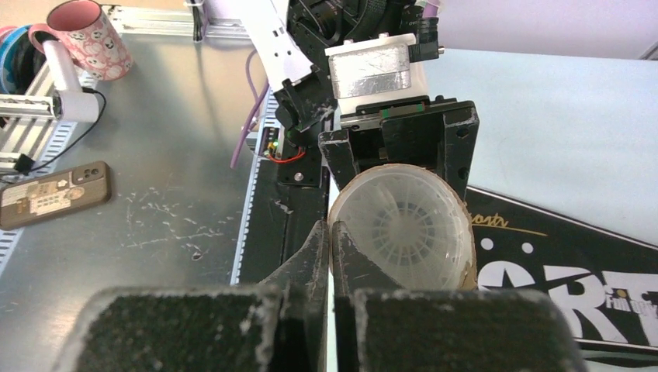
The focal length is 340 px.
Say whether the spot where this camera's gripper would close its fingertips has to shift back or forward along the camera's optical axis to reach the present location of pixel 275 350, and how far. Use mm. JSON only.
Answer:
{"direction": "back", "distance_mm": 115}

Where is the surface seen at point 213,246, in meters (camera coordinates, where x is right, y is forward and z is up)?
(-0.181, 0.511, -0.091)

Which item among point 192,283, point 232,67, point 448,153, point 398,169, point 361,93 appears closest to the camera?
point 398,169

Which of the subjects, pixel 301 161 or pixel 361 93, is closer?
pixel 361 93

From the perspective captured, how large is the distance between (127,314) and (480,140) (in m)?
0.658

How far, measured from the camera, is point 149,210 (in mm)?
535

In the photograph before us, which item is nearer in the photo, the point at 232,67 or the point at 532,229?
the point at 532,229

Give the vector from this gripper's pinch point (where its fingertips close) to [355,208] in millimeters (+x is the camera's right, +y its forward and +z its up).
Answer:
(12, 1, 8)

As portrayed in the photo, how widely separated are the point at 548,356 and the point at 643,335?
2.038 feet

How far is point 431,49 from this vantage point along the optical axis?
6.90 inches

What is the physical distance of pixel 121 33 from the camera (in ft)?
2.401

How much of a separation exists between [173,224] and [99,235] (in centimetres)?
11.3

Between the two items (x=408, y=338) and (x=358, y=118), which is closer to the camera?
(x=408, y=338)

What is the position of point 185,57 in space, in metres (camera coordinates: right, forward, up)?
(-0.308, 0.700, 0.272)

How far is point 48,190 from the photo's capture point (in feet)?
1.761

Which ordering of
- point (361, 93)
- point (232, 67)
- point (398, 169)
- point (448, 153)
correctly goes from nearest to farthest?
1. point (398, 169)
2. point (361, 93)
3. point (448, 153)
4. point (232, 67)

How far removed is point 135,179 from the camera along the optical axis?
561 millimetres

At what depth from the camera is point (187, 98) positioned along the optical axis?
0.647 meters

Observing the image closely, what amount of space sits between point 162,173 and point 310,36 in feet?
1.279

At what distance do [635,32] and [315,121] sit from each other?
2.449 feet

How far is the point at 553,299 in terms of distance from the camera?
0.482m

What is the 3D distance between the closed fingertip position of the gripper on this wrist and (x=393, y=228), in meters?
0.029

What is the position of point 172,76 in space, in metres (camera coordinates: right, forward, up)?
(-0.323, 0.674, 0.224)

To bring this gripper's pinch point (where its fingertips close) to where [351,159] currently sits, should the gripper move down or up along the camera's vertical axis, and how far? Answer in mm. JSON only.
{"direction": "up", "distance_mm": 37}

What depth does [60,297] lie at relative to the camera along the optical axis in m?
0.471

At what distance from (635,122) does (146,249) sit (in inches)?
35.82

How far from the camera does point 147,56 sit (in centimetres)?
69.9
